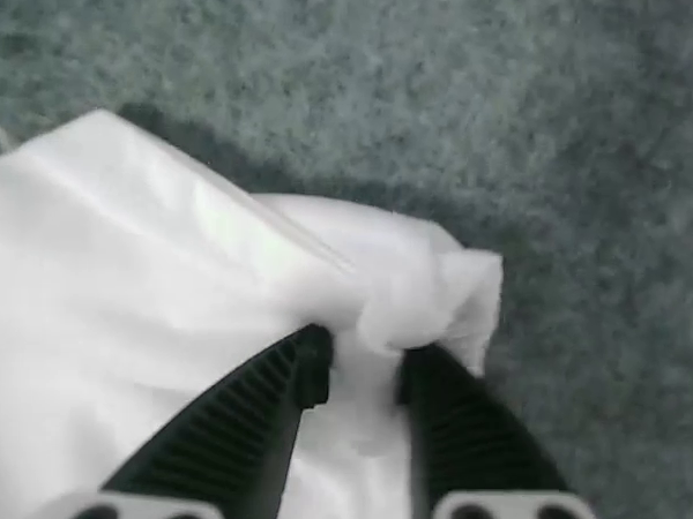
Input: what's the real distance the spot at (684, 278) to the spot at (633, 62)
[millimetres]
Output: approximately 53 mm
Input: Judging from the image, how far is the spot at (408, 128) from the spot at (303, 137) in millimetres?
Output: approximately 23 mm
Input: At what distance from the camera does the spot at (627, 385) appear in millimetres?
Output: approximately 128 mm
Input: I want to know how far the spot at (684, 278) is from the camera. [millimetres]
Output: approximately 124 mm
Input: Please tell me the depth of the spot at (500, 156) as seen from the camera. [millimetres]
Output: approximately 115 mm
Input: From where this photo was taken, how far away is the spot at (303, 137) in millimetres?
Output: approximately 112 mm
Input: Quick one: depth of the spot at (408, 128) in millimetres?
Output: approximately 113 mm
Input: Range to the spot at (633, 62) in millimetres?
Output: approximately 113 mm
